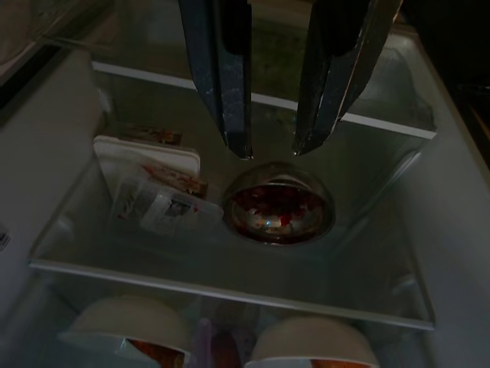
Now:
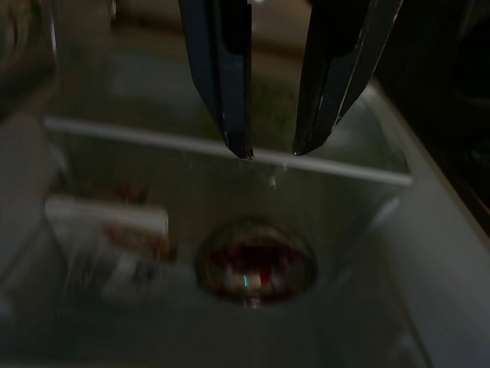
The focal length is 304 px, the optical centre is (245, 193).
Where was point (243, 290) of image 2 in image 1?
[264, 229]
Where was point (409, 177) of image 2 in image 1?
[434, 133]
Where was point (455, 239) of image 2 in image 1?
[468, 193]
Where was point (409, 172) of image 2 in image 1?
[434, 128]
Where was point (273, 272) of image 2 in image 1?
[293, 216]
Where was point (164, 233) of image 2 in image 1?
[195, 174]
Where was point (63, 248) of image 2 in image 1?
[108, 182]
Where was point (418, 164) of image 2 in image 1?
[444, 120]
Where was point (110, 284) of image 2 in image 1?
[148, 215]
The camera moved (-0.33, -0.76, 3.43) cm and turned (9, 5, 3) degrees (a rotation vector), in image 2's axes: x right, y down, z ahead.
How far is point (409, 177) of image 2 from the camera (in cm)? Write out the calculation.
In image 1: (434, 133)
Lens distortion: small
Corrected for the turn = (434, 133) rotated by (-9, -5, -3) degrees = (394, 175)
Disparity in x = 394 - 409 = -15 px
Pixels from centre = 394 - 245 = 149 px
Depth = (focal length × move right - pixels from centre × move ahead) / disparity = (304 × (-0.33) - 149 × 3.43) / (-15) = (-100.32 - 511.07) / (-15) = -611.39 / (-15) = 40.8 cm
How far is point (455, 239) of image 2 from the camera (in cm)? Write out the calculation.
In image 1: (468, 193)
Lens distortion: small
Corrected for the turn = (468, 193) rotated by (-9, -5, -3) degrees = (432, 229)
Disparity in x = 432 - 455 = -23 px
Pixels from centre = 432 - 245 = 187 px
Depth = (focal length × move right - pixels from centre × move ahead) / disparity = (304 × (-0.33) - 187 × 3.43) / (-23) = (-100.32 - 641.41) / (-23) = -741.73 / (-23) = 32.2 cm
